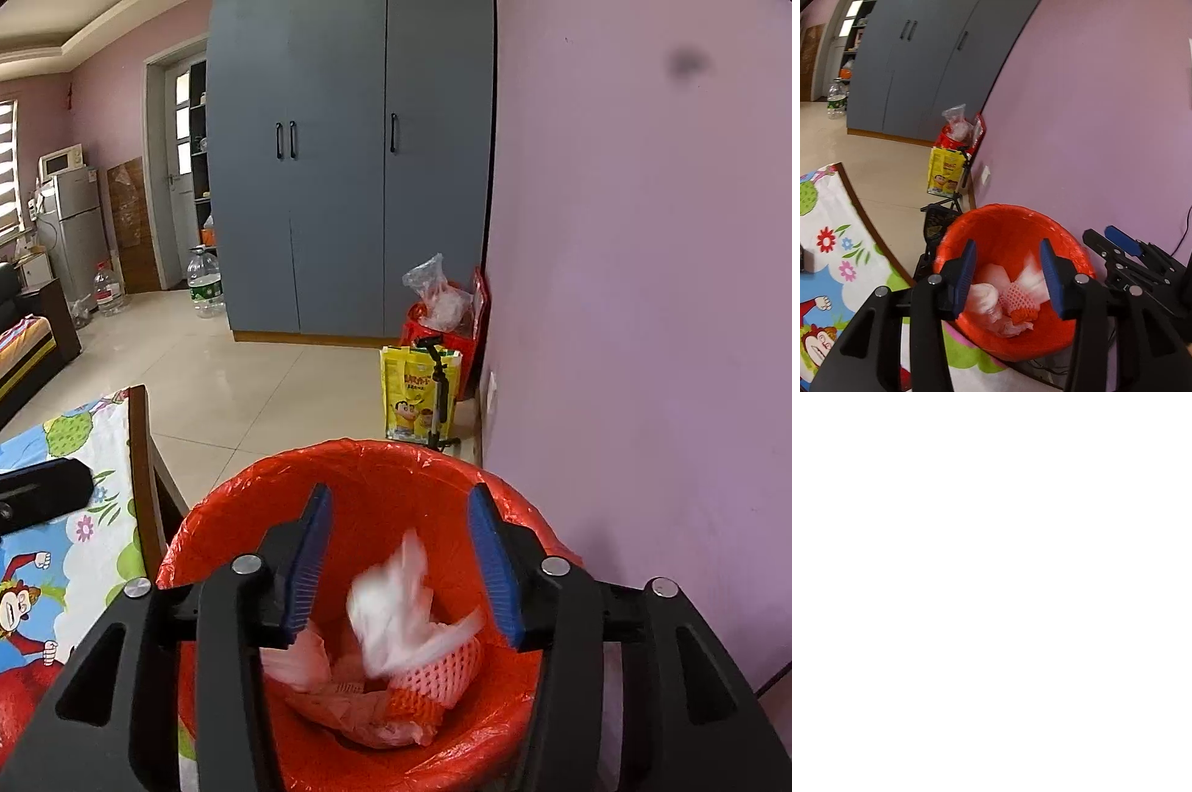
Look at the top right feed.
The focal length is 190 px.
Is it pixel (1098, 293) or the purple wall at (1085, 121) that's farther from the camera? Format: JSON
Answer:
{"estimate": "purple wall at (1085, 121)"}
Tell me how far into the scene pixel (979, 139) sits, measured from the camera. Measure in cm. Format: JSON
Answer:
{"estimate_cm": 126.9}
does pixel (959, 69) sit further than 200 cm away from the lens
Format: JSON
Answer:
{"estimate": false}
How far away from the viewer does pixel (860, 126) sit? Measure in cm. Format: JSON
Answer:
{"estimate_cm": 122.6}
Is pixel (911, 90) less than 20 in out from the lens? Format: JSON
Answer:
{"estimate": false}
